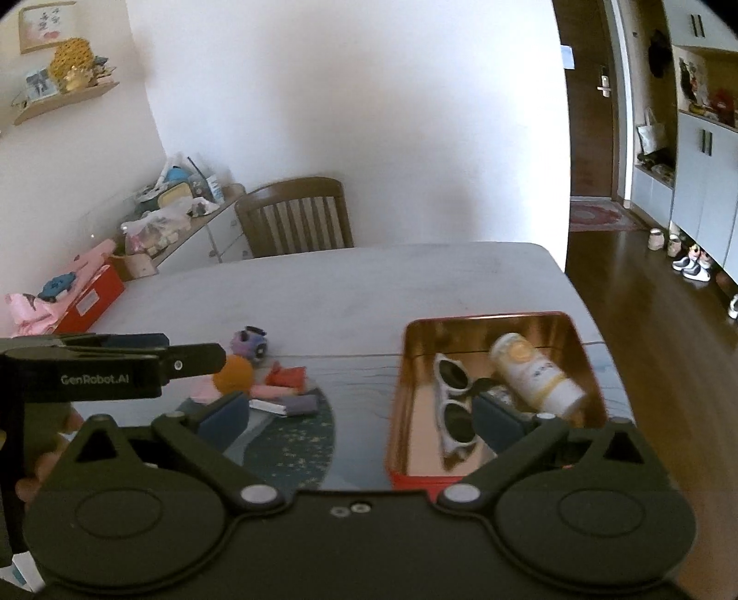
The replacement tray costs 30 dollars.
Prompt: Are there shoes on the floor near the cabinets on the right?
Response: Yes, there are.

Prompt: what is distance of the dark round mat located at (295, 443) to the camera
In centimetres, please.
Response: about 33.4 centimetres

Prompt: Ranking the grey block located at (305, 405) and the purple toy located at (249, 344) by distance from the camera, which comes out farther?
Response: the purple toy

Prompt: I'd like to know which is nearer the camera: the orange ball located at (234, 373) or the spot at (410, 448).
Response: the spot at (410, 448)

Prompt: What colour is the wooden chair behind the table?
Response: Brown

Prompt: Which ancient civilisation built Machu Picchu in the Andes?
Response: The Inca civilisation built Machu Picchu.

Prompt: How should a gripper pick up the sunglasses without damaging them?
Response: Grip them gently by the frame and avoid pressing on or scratching the lenses.

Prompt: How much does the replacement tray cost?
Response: 30 dollars

